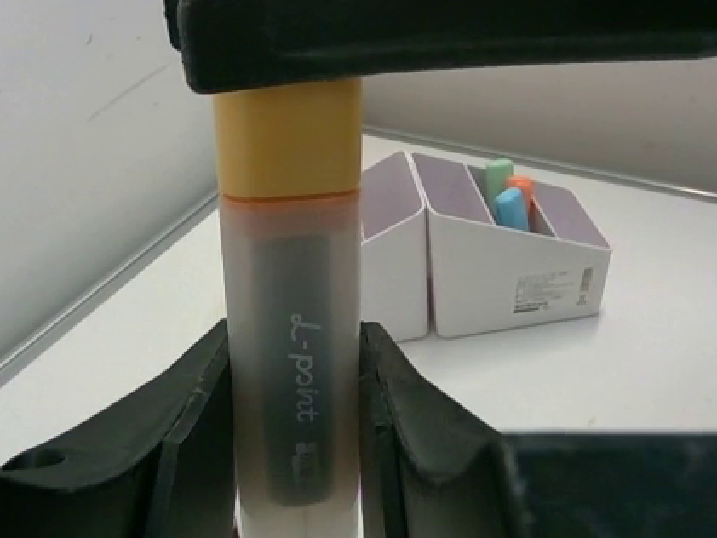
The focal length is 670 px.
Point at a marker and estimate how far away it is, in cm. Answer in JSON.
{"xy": [511, 215], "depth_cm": 52.1}
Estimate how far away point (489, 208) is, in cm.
54.7
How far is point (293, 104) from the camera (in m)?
0.10
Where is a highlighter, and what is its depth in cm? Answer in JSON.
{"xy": [288, 142], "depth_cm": 10.0}
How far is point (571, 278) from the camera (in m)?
0.53
